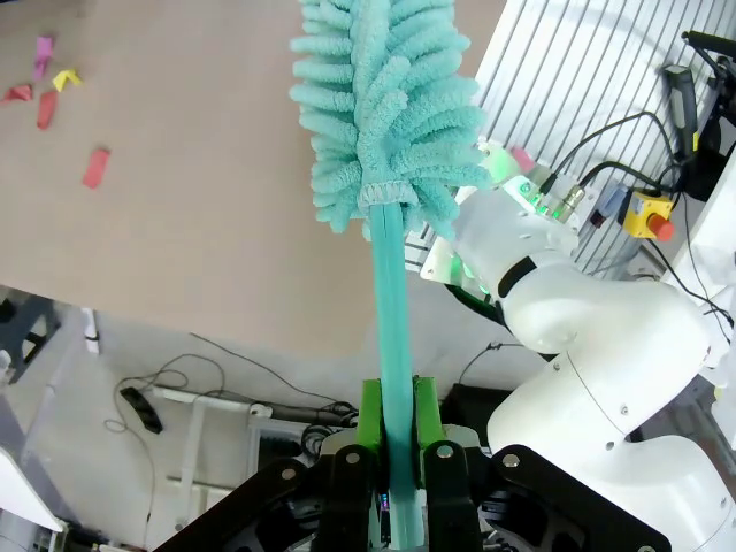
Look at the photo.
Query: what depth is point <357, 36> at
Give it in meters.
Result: 0.116 m
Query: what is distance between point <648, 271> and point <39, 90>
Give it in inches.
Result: 38.2 in
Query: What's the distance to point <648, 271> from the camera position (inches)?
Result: 26.5 in
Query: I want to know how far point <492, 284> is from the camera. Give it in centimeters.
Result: 49.6 cm
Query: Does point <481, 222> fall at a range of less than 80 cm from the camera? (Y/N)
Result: Y
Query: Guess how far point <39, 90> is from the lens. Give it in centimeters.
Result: 31.0 cm
